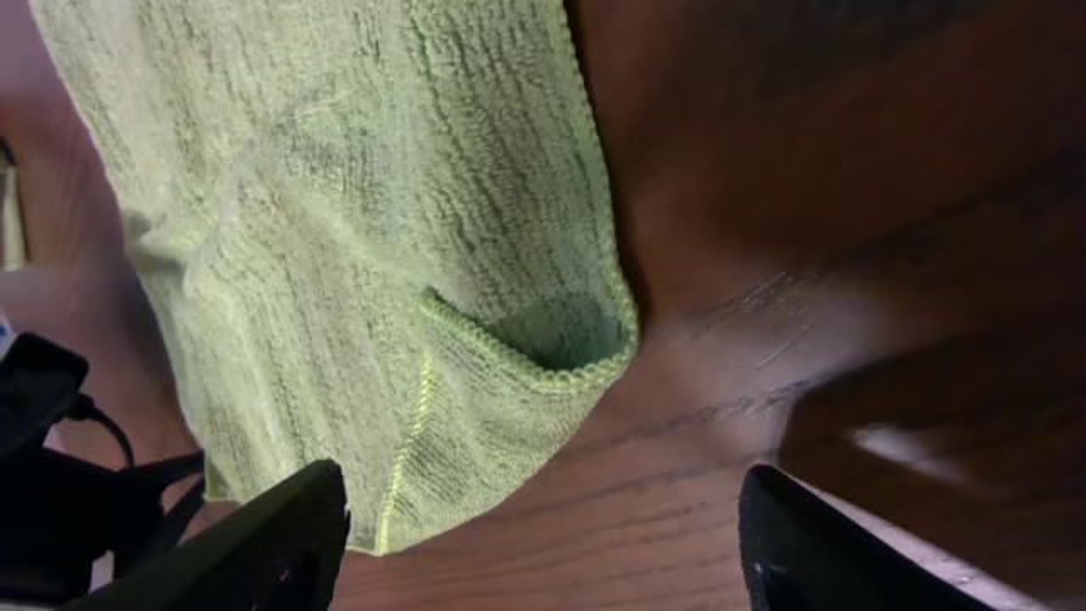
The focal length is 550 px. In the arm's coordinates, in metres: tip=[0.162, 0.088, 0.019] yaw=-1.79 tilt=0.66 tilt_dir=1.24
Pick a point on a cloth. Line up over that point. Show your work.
Cloth: pixel (352, 155)
Where the gripper would land: (630, 422)
Error right in the image ≈ -0.085 m
Error up in the image ≈ 0.051 m
Image right, in the arm's axes = (cos(yaw), sin(yaw)) = (cos(-1.79), sin(-1.79)) = (-0.217, -0.976)
Image up, in the arm's axes = (-sin(yaw), cos(yaw)) = (0.976, -0.217)
Move = error right × image right + error up × image up = -0.085 × (-0.217, -0.976) + 0.051 × (0.976, -0.217) = (0.068, 0.072) m
New position = tip + move = (0.162, 0.088) + (0.068, 0.072) = (0.230, 0.160) m
Length of the move = √(0.068² + 0.072²) = 0.099 m
Lined up before the move (within 0.02 m)? 0.099 ≥ 0.02, so no
